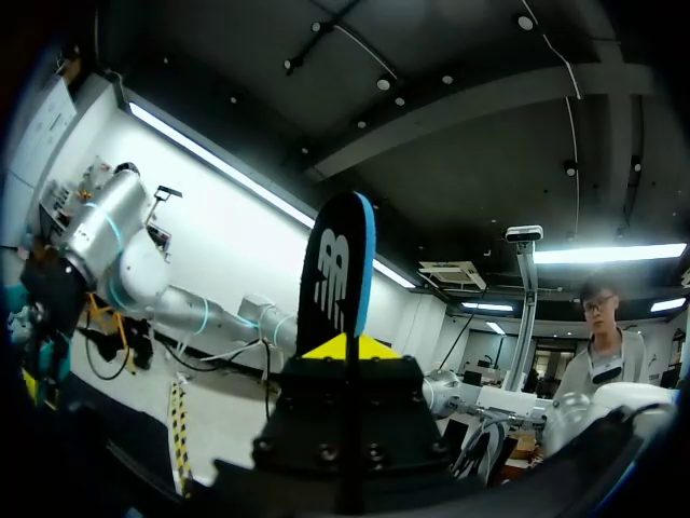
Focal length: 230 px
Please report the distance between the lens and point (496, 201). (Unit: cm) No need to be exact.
About 262 cm.

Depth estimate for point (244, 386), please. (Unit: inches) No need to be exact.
It's about 94 in away.

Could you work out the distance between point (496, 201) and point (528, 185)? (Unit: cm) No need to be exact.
The distance is about 60 cm.

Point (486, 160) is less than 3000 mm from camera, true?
yes

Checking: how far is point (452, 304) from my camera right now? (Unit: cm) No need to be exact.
The camera is 545 cm from point (452, 304).

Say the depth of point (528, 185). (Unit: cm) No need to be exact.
I'd say 207 cm.

